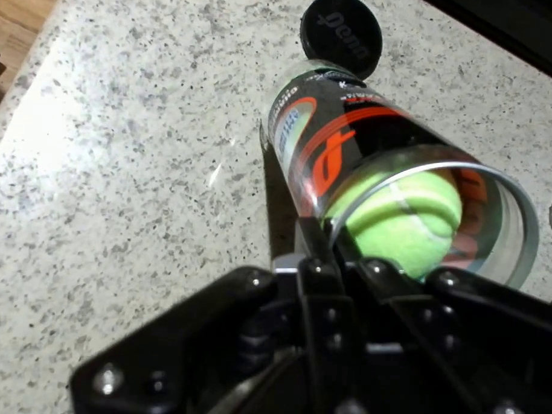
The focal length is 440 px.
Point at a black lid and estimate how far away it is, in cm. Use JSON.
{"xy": [341, 37], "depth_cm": 37.9}
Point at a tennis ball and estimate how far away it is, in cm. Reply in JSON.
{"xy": [410, 232], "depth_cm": 16.4}
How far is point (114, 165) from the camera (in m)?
0.314
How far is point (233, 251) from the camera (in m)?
0.332
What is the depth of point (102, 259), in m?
0.302
